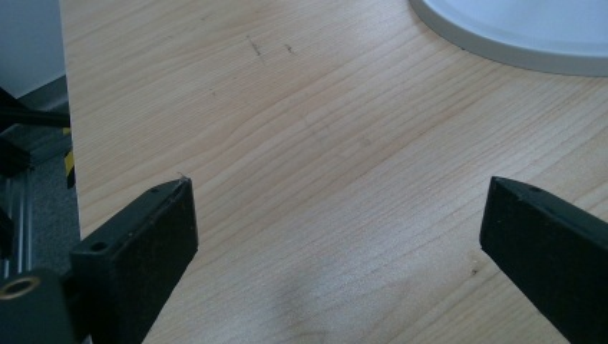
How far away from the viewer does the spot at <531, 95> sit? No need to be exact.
17 cm

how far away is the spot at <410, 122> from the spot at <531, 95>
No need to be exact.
7 cm

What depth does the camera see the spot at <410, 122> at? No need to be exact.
17 cm

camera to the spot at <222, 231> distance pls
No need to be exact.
16 cm

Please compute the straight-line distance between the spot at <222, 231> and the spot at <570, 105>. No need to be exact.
19 cm

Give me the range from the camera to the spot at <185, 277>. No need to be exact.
16 cm

